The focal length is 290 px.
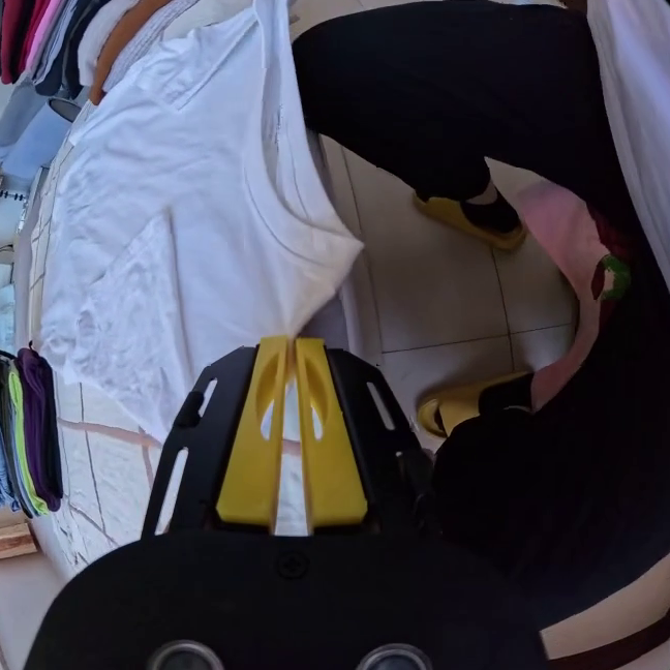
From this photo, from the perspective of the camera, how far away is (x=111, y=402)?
26.2 cm

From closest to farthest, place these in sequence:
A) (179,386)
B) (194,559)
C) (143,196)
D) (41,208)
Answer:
(194,559) < (179,386) < (143,196) < (41,208)

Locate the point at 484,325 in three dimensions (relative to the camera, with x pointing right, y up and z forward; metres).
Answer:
(0.361, 0.025, 0.658)

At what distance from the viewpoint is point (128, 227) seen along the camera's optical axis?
0.253 m

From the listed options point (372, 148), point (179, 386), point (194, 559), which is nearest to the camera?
point (194, 559)

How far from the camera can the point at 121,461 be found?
0.826ft

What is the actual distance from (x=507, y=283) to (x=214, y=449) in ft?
2.403

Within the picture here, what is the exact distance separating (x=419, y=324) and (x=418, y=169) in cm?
41.4

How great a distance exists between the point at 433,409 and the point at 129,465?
63.6 cm

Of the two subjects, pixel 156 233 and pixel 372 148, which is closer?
pixel 156 233

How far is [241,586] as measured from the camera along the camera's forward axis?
39mm

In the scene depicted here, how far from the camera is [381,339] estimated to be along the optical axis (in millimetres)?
769

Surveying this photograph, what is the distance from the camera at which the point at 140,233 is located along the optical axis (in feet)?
0.771

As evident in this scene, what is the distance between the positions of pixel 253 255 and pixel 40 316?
29.69 inches

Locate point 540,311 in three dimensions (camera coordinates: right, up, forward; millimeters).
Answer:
(486, 56, 598)

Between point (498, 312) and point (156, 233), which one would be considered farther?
point (498, 312)

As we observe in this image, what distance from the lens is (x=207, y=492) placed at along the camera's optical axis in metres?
0.059

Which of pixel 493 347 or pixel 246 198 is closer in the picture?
pixel 246 198

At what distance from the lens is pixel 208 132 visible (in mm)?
233

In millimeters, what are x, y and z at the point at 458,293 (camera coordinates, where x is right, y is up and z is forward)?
(305, 102, 684)

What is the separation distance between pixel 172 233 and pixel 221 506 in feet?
0.798

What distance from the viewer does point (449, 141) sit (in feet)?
0.929

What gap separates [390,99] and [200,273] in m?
0.258
